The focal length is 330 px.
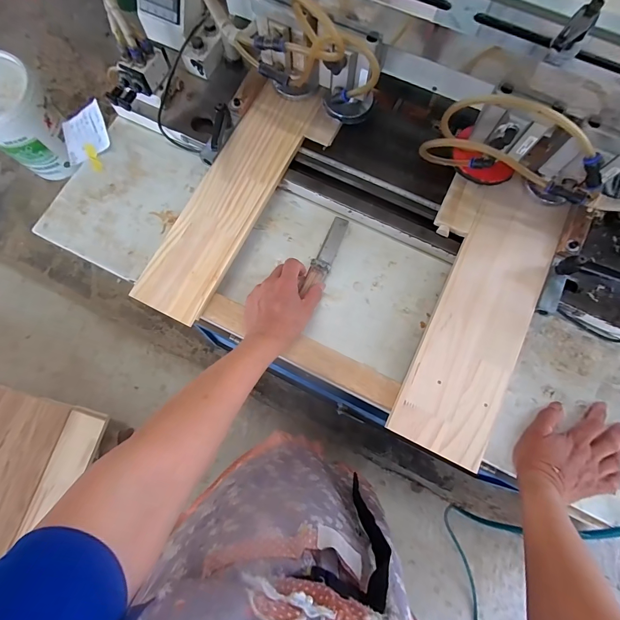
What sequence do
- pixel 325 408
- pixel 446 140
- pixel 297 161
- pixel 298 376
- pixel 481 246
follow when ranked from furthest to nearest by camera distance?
1. pixel 325 408
2. pixel 298 376
3. pixel 297 161
4. pixel 481 246
5. pixel 446 140

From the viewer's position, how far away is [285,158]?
51.7cm

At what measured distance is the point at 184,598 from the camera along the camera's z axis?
0.707 ft

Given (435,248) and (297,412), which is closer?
(435,248)

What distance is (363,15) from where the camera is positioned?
0.43 m

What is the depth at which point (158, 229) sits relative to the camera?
527 mm

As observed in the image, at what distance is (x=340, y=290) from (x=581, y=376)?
364mm

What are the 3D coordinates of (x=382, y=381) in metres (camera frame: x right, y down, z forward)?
(0.099, 0.097, 0.455)

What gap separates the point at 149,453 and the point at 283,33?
512 mm

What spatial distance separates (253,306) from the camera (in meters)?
0.44

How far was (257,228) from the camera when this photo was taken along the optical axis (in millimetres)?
530

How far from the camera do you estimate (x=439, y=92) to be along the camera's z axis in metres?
0.52

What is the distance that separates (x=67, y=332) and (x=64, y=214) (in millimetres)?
894

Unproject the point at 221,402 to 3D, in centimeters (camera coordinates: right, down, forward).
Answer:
(-8.5, 9.0, 32.4)

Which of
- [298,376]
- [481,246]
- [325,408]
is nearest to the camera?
[481,246]

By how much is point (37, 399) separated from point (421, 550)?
1.32 m

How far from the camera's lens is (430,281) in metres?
0.51

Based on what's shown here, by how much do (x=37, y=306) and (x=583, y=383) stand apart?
5.201 ft

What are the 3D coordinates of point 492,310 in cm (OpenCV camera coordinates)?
(25.0, 0.0, 45.9)

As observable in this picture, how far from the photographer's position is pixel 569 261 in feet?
1.45

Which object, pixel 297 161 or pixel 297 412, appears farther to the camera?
pixel 297 412

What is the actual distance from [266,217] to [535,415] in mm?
489

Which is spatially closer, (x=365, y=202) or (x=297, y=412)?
(x=365, y=202)
